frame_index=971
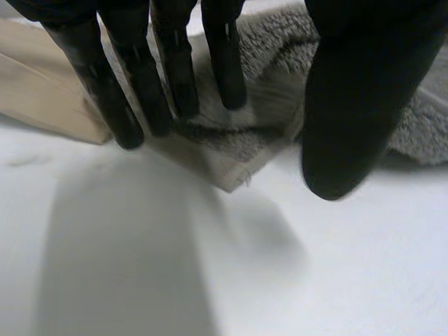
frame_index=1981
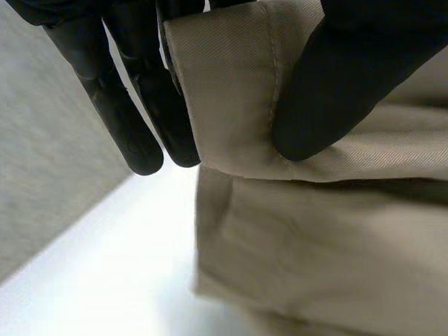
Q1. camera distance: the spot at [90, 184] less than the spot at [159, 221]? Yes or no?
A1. No.

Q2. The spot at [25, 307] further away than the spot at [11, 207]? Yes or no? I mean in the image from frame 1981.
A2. No.

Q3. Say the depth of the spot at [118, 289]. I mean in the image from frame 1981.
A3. About 0.296 meters.

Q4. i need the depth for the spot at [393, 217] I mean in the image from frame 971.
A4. About 0.285 meters.

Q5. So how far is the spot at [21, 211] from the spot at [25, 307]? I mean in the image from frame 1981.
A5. About 0.207 meters.

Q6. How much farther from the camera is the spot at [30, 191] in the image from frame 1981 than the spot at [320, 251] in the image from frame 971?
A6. 0.273 meters.

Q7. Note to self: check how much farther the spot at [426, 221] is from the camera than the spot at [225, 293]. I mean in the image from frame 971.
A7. About 0.053 meters.

